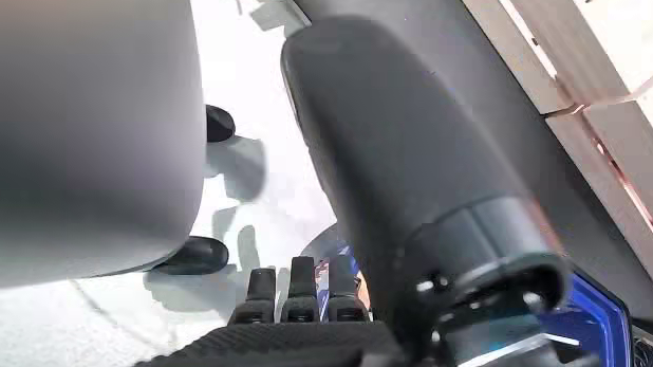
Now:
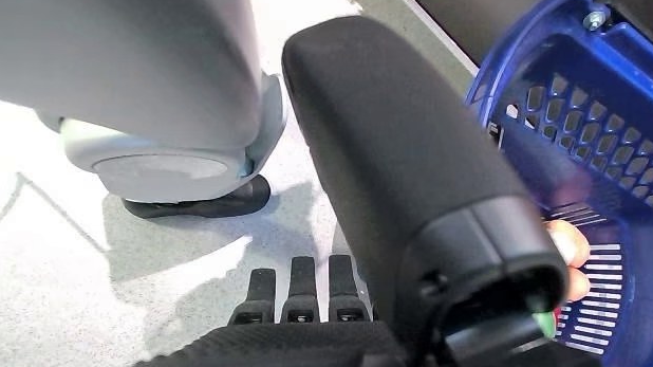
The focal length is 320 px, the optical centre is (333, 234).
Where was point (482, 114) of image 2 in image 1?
hidden
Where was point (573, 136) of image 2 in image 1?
hidden
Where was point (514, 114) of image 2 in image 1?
hidden
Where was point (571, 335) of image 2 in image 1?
out of view
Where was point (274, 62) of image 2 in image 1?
[254, 125]
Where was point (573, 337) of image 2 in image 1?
out of view
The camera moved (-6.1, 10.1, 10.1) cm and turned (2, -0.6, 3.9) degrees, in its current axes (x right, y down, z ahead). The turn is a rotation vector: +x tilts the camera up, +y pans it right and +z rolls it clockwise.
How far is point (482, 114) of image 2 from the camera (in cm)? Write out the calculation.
Match in image 1: hidden, so can't triangulate
Estimated depth: about 21.9 cm
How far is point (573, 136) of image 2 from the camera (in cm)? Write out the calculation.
Match in image 1: hidden, so can't triangulate
Estimated depth: about 36.1 cm
